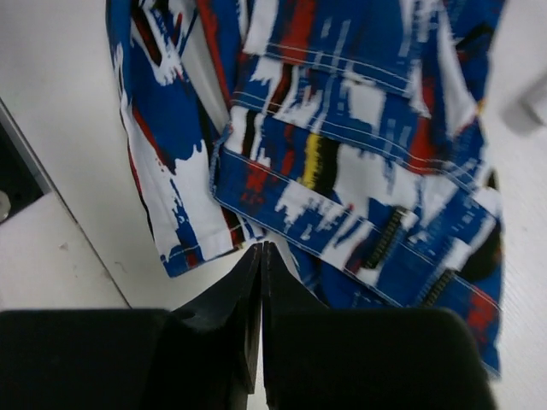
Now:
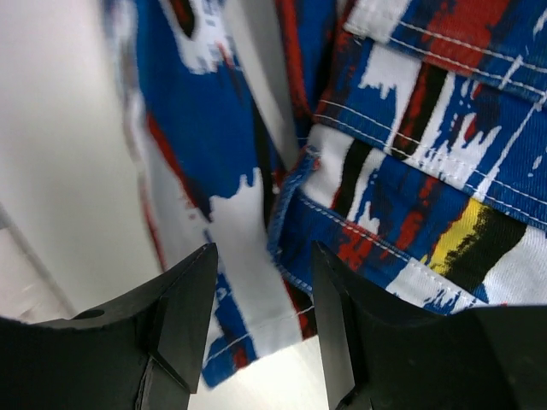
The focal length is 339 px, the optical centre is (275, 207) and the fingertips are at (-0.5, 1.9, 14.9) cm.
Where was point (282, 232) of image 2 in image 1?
[215, 174]
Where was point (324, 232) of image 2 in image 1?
[238, 169]
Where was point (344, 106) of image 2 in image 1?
[243, 92]
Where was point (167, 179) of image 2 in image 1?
[147, 148]
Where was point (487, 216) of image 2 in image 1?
[322, 142]
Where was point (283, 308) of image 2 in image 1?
[220, 228]
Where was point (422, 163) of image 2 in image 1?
[283, 117]
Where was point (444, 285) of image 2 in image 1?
[312, 195]
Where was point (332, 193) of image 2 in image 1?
[241, 144]
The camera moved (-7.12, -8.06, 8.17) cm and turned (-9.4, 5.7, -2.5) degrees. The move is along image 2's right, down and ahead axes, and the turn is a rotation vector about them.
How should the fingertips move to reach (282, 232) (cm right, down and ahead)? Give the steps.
In image 1: (215, 174)
Lens distortion: small
Corrected for the turn = (215, 174) rotated by (9.4, -5.7, 2.5) degrees = (180, 111)
Parallax in y = 111 - 232 = -121 px
Pixels from centre = 111 - 207 = -96 px
Depth = (focal length * move down - pixels from centre * move ahead) / parallax = (339 * (-8.06) - (-96) * 8.17) / (-121) = (-2732.34 - (-784.32)) / (-121) = -1948.02 / (-121) = 16.1 cm
Right of the camera = (x - centre x) * depth / focal length = (282 - 275) * 16.1 / 339 = 0.3 cm
Down from the camera = (y - centre y) * depth / focal length = (232 - 207) * 16.1 / 339 = 1.2 cm
Offset = (right, down, depth) - fingertips = (0.3, 1.2, 16.1) - (-0.5, 1.9, 14.9) = (0.8, -0.7, 1.2) cm
Between the fingers? maybe
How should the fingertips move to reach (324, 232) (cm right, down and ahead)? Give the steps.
In image 1: (238, 169)
Lens distortion: small
Corrected for the turn = (238, 169) rotated by (9.4, -5.7, 2.5) degrees = (205, 108)
Parallax in y = 108 - 232 = -124 px
Pixels from centre = 108 - 207 = -99 px
Depth = (focal length * move down - pixels from centre * move ahead) / parallax = (339 * (-8.06) - (-99) * 8.17) / (-124) = (-2732.34 - (-808.83)) / (-124) = -1923.51 / (-124) = 15.5 cm
Right of the camera = (x - centre x) * depth / focal length = (324 - 275) * 15.5 / 339 = 2.2 cm
Down from the camera = (y - centre y) * depth / focal length = (232 - 207) * 15.5 / 339 = 1.1 cm
Offset = (right, down, depth) - fingertips = (2.2, 1.1, 15.5) - (-0.5, 1.9, 14.9) = (2.7, -0.8, 0.6) cm
Between the fingers? maybe
